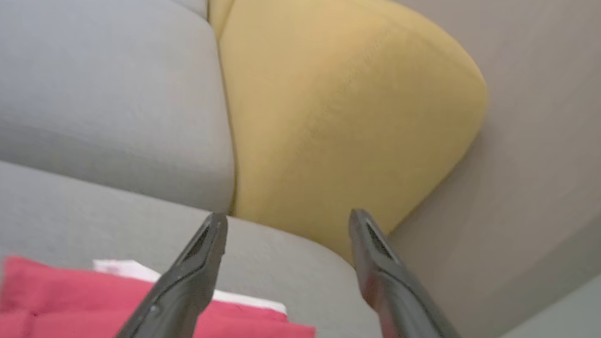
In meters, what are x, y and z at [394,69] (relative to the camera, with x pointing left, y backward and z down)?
(-0.120, -0.406, -0.127)

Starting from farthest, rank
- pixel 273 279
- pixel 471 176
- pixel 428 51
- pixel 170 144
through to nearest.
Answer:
pixel 471 176 > pixel 170 144 > pixel 428 51 > pixel 273 279

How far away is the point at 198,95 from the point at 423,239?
0.542 meters

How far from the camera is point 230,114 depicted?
74.8 cm

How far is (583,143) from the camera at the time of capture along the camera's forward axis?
1.383 feet

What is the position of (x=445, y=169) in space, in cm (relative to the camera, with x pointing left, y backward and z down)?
(-24.2, -51.9, 0.2)

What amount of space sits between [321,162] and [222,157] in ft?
0.645

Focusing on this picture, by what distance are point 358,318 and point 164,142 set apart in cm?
37.7

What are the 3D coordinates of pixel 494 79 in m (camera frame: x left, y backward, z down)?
(-0.336, -0.550, -0.155)

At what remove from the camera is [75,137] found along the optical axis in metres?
0.390

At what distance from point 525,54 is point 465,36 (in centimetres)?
14.3

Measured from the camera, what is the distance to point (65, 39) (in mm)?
532

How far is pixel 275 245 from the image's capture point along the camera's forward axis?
390 millimetres

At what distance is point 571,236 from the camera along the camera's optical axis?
0.413 metres

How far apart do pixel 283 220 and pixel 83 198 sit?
0.287 m

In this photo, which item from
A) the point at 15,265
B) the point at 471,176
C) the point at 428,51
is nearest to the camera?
the point at 15,265

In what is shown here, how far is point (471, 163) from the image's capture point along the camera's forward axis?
0.530 m

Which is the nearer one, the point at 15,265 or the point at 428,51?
the point at 15,265

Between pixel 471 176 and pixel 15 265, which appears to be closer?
pixel 15 265

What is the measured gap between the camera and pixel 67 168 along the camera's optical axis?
0.382 meters

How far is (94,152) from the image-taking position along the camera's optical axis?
1.306 ft

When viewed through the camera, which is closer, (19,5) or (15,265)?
(15,265)

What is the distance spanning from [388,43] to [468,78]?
14.0 cm
